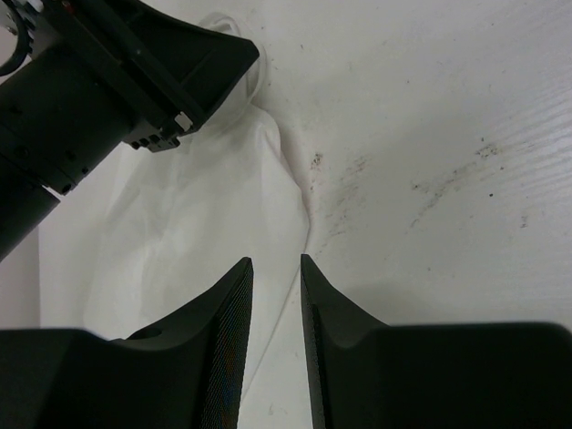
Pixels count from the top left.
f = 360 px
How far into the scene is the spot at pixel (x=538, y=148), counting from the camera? About 0.145 m
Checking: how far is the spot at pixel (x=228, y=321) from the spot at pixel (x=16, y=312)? About 0.846 m
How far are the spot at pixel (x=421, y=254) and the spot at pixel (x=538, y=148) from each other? About 0.068 m
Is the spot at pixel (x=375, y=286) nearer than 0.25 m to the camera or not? Yes
